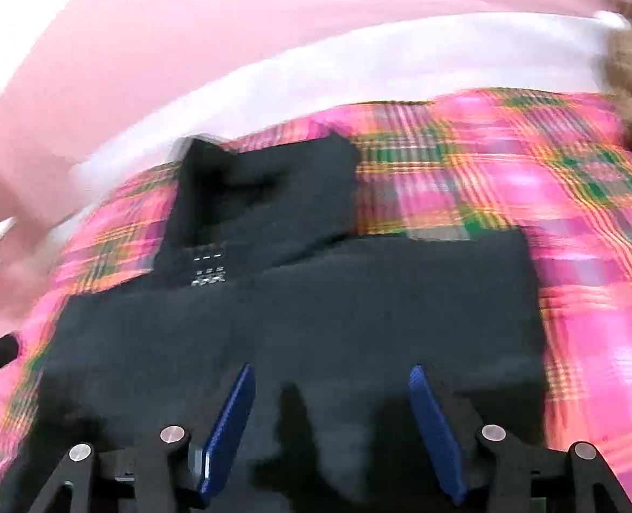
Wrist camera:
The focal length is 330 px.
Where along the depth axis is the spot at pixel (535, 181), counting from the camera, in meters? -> 0.333 meters
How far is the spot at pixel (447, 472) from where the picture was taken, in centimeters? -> 6.3 centimeters
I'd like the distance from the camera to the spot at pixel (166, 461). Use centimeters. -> 5.9 centimeters
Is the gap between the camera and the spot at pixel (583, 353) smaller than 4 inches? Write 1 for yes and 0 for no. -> 0
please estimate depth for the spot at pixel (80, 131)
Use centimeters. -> 72.7 centimeters
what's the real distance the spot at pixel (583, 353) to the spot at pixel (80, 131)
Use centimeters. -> 111.9 centimeters
